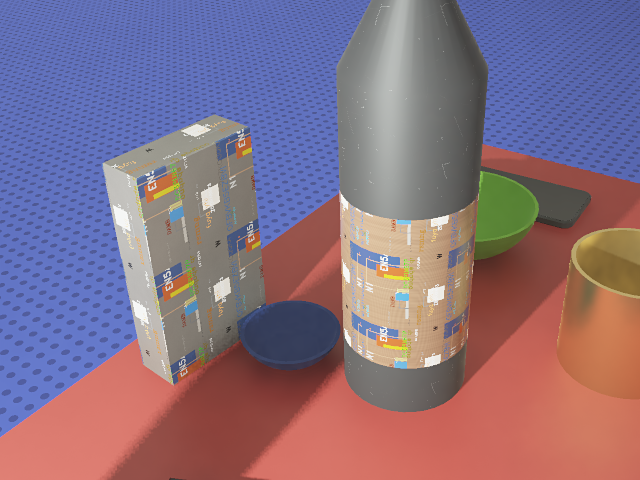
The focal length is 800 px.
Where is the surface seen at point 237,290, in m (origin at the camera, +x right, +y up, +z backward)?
(-0.062, -0.038, -0.602)

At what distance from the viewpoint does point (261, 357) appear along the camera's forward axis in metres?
0.574

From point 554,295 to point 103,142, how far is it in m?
2.549

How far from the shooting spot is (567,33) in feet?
12.483

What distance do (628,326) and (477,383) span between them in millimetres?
112

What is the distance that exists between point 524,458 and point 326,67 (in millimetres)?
3162

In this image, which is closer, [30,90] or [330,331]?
[330,331]

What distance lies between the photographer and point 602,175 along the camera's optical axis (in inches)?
32.63

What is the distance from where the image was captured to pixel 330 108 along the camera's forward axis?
10.360ft

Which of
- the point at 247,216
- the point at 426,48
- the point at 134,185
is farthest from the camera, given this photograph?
the point at 247,216

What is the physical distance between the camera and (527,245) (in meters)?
0.724

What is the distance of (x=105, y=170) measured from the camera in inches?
20.23

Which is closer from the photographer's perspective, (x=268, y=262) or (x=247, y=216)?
(x=247, y=216)

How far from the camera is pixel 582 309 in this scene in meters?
0.544

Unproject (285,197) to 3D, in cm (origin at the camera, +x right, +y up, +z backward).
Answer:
(-11.1, 13.6, -256.8)

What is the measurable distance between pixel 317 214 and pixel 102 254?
5.464ft

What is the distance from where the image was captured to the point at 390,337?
0.520 m
